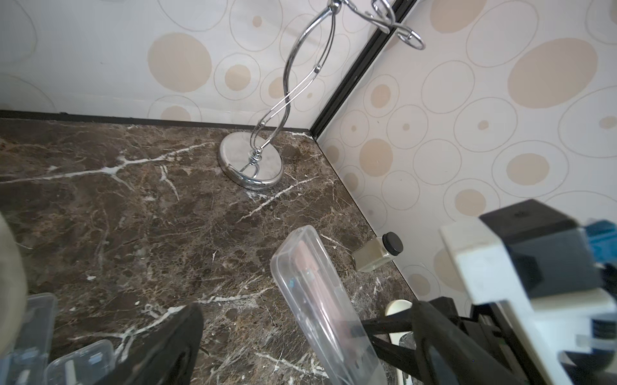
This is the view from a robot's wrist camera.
**What distance separates the spot at pixel [370, 217] from the camera?
1: 204 centimetres 2: 38 centimetres 3: 117 centimetres 4: 67 centimetres**
4

**Determine whether the spot at pixel [107, 347] is positioned farther from the camera than the spot at pixel [162, 372].
1: Yes 2: No**
1

**camera-to-spot at pixel [232, 191] minus camera-to-spot at pixel [478, 276]?
1: 21 centimetres 2: 49 centimetres 3: 32 centimetres 4: 14 centimetres**
3

**What's the distance to the spot at pixel [387, 298] from the camera position?
1: 47 centimetres 2: 97 centimetres**
1

**In the actual world, the spot at pixel [387, 298] is how far from the spot at pixel [370, 217]?
1: 17 centimetres 2: 25 centimetres 3: 12 centimetres 4: 8 centimetres**
2

**how far away is the spot at pixel [299, 21] from the camera in this shot
1: 95 centimetres 2: 21 centimetres 3: 203 centimetres 4: 44 centimetres**
4

